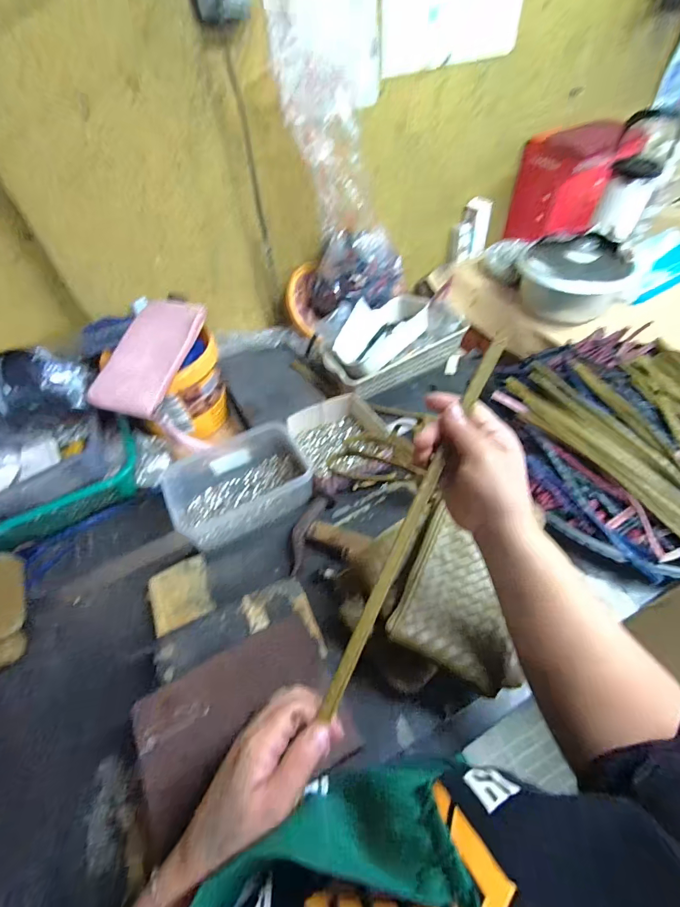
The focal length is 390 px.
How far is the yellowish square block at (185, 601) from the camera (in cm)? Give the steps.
Opposite edges: (200, 555), (157, 637)
Real span ~ 11.9 cm
Span in pixels = sqrt((200 - 157)**2 + (637 - 555)**2) = 93 px
Depth = focal length * real span / span in pixels = 390 * 11.9 / 93 = 49.9 cm
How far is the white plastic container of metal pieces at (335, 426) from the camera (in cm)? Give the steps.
Opposite edges: (300, 451), (382, 419)
Real span ~ 14.0 cm
Span in pixels = sqrt((382 - 300)**2 + (451 - 419)**2) = 88 px
Depth = focal length * real span / span in pixels = 390 * 14.0 / 88 = 62.0 cm
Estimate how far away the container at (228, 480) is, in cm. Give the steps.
Opposite edges: (170, 520), (306, 460)
Real span ~ 22.5 cm
Span in pixels = sqrt((306 - 170)**2 + (520 - 460)**2) = 149 px
Depth = focal length * real span / span in pixels = 390 * 22.5 / 149 = 58.9 cm
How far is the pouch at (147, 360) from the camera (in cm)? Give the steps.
Opposite edges: (185, 302), (113, 412)
Real span ~ 21.0 cm
Span in pixels = sqrt((185 - 113)**2 + (412 - 302)**2) = 131 px
Depth = focal length * real span / span in pixels = 390 * 21.0 / 131 = 62.5 cm
